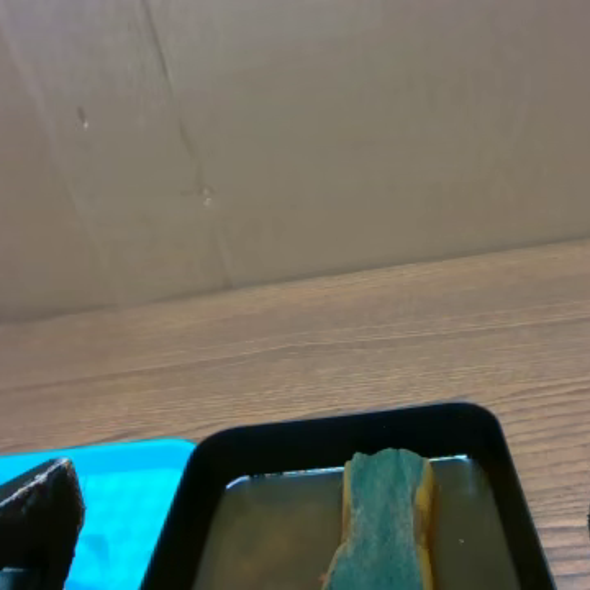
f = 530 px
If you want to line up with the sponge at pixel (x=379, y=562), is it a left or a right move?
Right.
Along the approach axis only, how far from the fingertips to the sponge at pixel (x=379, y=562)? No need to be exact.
4 inches.
